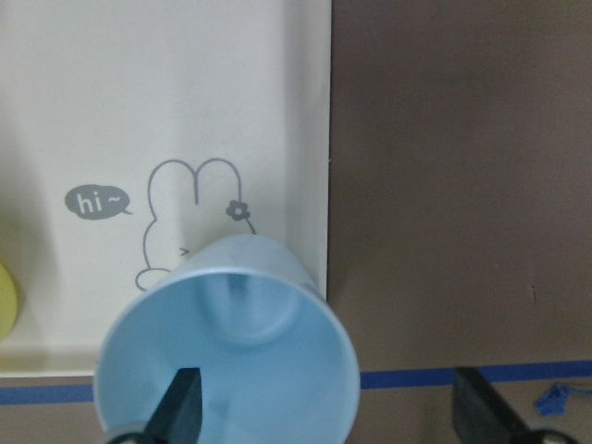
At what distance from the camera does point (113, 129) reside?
0.188 metres

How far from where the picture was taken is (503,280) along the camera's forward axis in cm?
21.5

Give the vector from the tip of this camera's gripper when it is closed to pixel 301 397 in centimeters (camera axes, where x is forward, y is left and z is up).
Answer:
(0.0, 1.1, -0.7)

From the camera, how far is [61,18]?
0.176 meters

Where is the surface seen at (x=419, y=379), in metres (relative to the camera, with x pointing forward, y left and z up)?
(0.225, -0.063, -0.082)

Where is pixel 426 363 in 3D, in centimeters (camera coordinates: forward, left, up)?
(22.3, -6.7, -7.3)

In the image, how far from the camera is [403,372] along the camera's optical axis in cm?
22.3

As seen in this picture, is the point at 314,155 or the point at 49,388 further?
the point at 49,388

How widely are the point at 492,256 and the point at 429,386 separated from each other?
0.249 ft

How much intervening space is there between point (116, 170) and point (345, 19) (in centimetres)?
12.0

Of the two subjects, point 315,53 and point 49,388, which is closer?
point 315,53

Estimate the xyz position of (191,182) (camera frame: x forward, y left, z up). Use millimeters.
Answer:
(194, 48, 19)

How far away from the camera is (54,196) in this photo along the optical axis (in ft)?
0.632

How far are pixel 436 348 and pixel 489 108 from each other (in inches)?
4.75

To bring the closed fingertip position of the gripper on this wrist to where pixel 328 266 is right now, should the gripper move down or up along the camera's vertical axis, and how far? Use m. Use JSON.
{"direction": "up", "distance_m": 0.036}

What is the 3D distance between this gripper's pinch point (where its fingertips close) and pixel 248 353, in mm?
53

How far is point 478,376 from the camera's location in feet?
0.453

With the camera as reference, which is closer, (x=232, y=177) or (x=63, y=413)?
(x=232, y=177)

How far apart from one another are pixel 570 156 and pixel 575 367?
0.372 feet

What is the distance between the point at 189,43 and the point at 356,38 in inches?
2.82

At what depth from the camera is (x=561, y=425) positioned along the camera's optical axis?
236 mm

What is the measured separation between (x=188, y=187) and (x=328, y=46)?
8.7 centimetres

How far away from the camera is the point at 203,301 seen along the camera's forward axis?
0.203 m

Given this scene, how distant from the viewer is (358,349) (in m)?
0.220

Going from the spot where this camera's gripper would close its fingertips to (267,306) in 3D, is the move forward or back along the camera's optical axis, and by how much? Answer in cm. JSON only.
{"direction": "forward", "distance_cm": 4.8}
